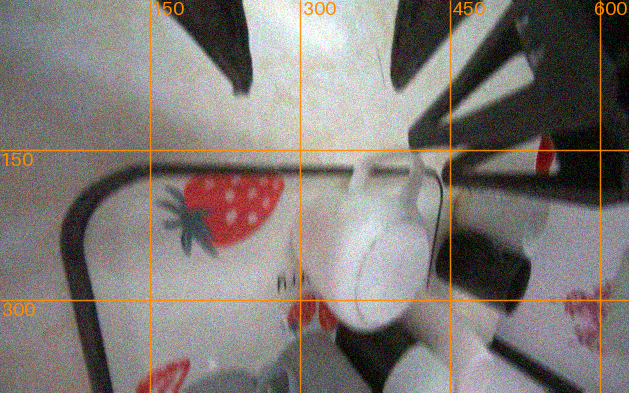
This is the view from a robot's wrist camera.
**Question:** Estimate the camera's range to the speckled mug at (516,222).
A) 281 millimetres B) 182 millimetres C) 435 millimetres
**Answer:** A

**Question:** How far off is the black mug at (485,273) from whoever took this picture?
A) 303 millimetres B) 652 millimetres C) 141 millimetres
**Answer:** A

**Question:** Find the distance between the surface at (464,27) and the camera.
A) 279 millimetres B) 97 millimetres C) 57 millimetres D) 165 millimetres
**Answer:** A

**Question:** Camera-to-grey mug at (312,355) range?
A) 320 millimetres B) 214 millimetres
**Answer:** B

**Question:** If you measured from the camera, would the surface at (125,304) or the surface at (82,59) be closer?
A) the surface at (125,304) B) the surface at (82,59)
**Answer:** B

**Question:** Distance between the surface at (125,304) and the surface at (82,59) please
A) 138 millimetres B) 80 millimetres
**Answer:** A

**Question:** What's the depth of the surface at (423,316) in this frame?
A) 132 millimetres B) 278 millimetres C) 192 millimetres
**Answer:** B

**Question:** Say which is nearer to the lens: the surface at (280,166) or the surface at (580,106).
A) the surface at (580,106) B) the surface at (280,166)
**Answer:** A

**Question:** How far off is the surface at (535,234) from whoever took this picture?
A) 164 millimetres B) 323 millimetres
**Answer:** B

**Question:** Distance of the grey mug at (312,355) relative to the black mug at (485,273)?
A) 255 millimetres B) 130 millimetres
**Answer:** A

